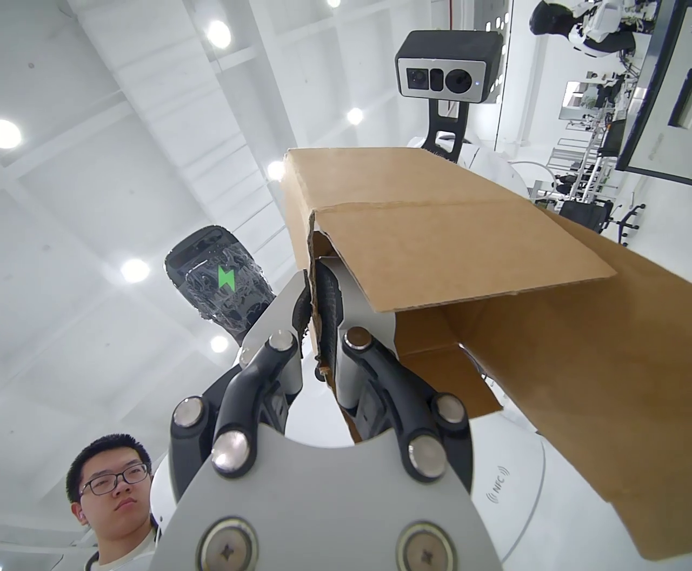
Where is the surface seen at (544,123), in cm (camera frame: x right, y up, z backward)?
(392.0, 288.2, -455.5)

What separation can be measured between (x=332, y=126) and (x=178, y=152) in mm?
2293

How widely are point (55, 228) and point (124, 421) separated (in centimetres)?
232.2

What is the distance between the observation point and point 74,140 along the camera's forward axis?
7.076ft

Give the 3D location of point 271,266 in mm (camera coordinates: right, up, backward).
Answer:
(-973, 150, -3886)

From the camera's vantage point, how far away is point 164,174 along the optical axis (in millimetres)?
2687

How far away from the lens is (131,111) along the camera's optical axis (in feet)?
7.824

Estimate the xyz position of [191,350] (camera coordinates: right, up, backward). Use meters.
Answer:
(-1.861, -0.945, -3.312)

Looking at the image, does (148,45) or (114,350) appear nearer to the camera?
(148,45)

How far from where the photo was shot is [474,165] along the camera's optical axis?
302 mm

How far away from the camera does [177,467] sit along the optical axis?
0.192 feet

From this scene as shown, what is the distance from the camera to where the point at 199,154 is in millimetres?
2848

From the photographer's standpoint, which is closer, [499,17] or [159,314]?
[159,314]

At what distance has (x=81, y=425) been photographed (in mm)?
2709

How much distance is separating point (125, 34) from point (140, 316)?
9.079 feet

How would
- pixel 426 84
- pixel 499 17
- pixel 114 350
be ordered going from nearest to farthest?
pixel 426 84 → pixel 114 350 → pixel 499 17

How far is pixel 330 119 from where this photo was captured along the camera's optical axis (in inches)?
155.21

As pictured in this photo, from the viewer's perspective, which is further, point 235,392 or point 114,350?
point 114,350

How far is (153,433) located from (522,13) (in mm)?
8667

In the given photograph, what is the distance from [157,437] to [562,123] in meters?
8.111

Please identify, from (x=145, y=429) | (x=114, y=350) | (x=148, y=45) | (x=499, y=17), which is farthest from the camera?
(x=499, y=17)

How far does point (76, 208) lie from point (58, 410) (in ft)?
6.992

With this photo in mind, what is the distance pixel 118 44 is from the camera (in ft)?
7.080
